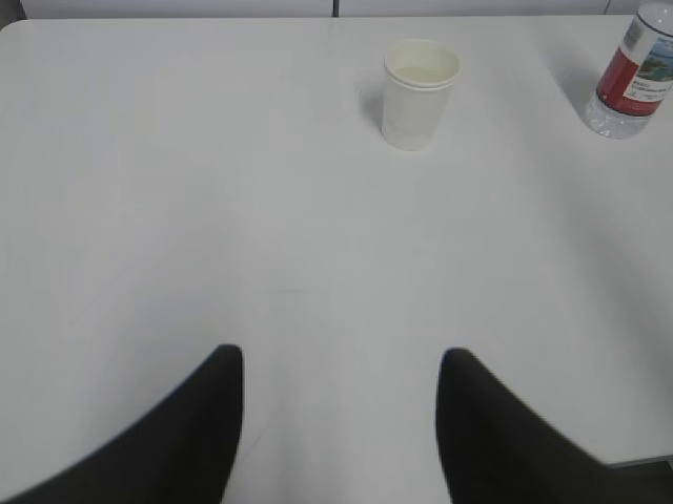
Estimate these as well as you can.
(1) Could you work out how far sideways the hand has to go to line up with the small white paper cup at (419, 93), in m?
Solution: right by 0.068m
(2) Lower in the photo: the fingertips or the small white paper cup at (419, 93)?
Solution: the fingertips
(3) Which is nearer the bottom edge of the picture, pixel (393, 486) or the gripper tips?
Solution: pixel (393, 486)
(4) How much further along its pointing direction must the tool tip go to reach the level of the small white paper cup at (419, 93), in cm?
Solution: approx. 36.9cm
